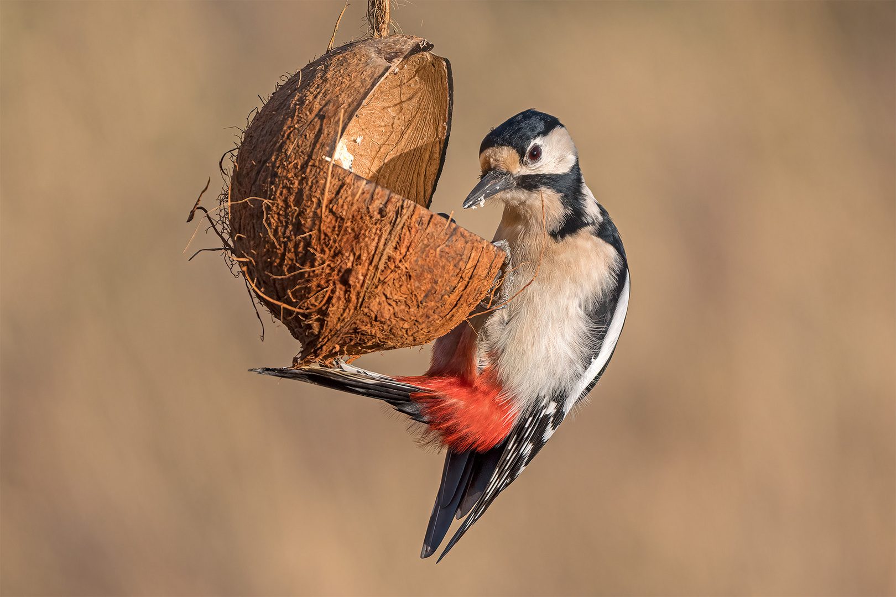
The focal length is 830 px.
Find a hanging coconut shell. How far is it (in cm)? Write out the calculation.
Position in the image: (357, 205)
Edges: (348, 44), (362, 352)
Size in pixels = √((362 - 348)² + (352 - 44)²) = 308 px
True size ≈ 12.0 cm
Depth = focal length · true size / size in pixels = 830 · 12.0 / 308 = 32.3 cm
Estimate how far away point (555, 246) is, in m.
0.389
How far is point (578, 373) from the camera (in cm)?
41.3
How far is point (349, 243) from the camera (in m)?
0.309
